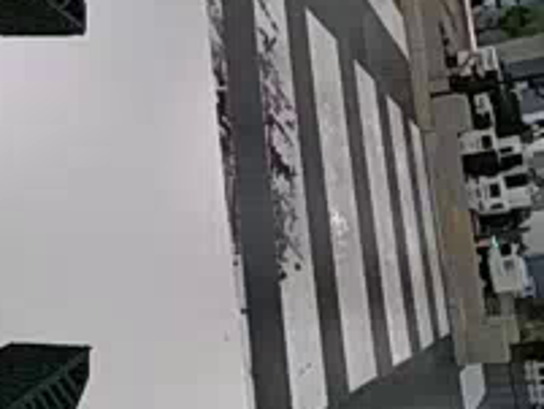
camera depth of point (358, 4) = 15.6 feet
camera depth of point (312, 153) = 10.6 feet
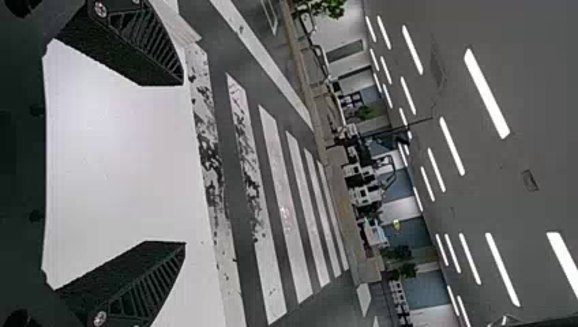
camera depth of point (492, 78) = 11.7 feet
camera depth of point (355, 108) = 48.0 feet
